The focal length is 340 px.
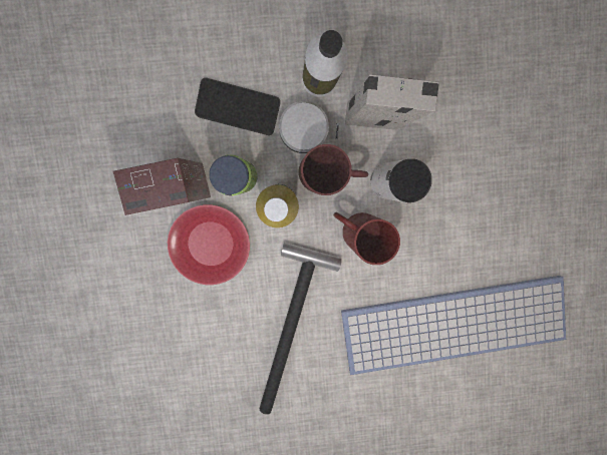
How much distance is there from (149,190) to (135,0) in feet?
1.148

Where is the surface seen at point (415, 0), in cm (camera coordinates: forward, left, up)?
(58.6, -19.5, 39.4)

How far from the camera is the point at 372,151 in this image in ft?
2.025

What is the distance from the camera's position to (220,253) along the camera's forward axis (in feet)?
2.048

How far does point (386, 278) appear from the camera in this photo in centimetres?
65.1

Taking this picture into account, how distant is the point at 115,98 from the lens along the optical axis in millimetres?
583

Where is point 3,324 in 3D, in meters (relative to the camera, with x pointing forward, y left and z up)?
(0.626, 0.556, -0.180)

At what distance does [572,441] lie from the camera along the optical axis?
2.363 ft

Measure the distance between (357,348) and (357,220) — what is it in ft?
0.843

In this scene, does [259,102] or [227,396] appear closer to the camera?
[259,102]

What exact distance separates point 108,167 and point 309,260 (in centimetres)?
39.2

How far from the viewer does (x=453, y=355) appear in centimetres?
66.5

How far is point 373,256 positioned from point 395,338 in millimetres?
187

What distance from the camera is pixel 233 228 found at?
613mm

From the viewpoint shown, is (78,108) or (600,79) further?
(600,79)

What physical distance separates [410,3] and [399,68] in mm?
109

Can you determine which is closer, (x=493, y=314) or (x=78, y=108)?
(x=78, y=108)

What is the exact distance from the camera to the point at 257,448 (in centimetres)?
68.6

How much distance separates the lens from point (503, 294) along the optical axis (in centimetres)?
64.9

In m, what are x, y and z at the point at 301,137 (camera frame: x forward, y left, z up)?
(0.573, 0.003, 0.152)

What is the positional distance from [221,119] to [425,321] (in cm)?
53.0
